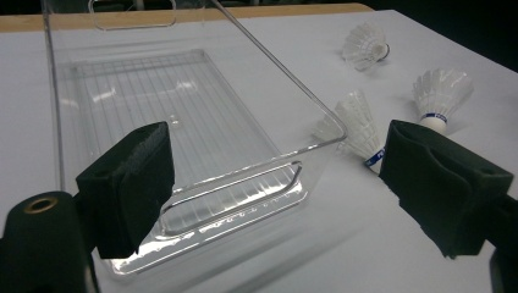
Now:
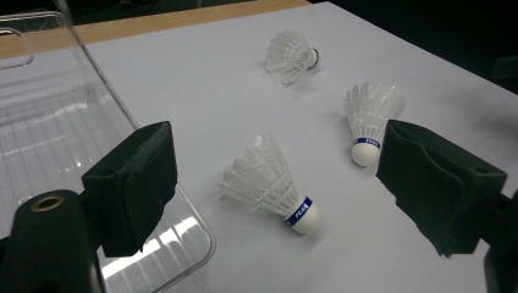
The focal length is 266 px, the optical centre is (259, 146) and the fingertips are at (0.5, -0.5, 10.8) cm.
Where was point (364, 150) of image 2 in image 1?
[433, 123]
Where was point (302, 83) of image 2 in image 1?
[372, 71]
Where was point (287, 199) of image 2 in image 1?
[370, 143]
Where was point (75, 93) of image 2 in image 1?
[195, 53]
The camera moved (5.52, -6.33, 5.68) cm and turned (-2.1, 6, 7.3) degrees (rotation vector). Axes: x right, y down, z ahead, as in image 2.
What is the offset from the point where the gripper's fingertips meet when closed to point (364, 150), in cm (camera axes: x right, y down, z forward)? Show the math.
In image 1: (433, 123)
Lens distortion: small
Corrected for the turn = (433, 123) rotated by (2.1, -6, -7.3) degrees = (392, 96)
Parallax in y = 96 - 150 = -54 px
Pixels from centre = 96 - 146 = -50 px
Depth = (focal length * move down - pixels from centre * move ahead) / parallax = (266 * (-6.33) - (-50) * 5.68) / (-54) = (-1683.78 - (-284)) / (-54) = -1399.78 / (-54) = 25.9 cm
Right of the camera = (x - centre x) * depth / focal length = (364 - 259) * 25.9 / 266 = 10.2 cm
Down from the camera = (y - centre y) * depth / focal length = (150 - 146) * 25.9 / 266 = 0.4 cm
Offset = (right, down, depth) - fingertips = (10.2, 0.4, 25.9) - (0.5, -0.5, 10.8) = (9.7, 0.9, 15.1) cm
Would the fingertips close on that exact spot? no
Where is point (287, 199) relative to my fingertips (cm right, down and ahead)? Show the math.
In image 1: (370, 143)
Lens distortion: small
Corrected for the turn = (370, 143) rotated by (2.1, -6, -7.3) degrees = (337, 122)
Parallax in y = 122 - 199 = -77 px
Pixels from centre = 122 - 146 = -24 px
Depth = (focal length * move down - pixels from centre * move ahead) / parallax = (266 * (-6.33) - (-24) * 5.68) / (-77) = (-1683.78 - (-136.32)) / (-77) = -1547.46 / (-77) = 20.1 cm
Right of the camera = (x - centre x) * depth / focal length = (287 - 259) * 20.1 / 266 = 2.1 cm
Down from the camera = (y - centre y) * depth / focal length = (199 - 146) * 20.1 / 266 = 4.0 cm
Offset = (right, down, depth) - fingertips = (2.1, 4.0, 20.1) - (0.5, -0.5, 10.8) = (1.6, 4.5, 9.3) cm
Would the fingertips close on that exact spot? no
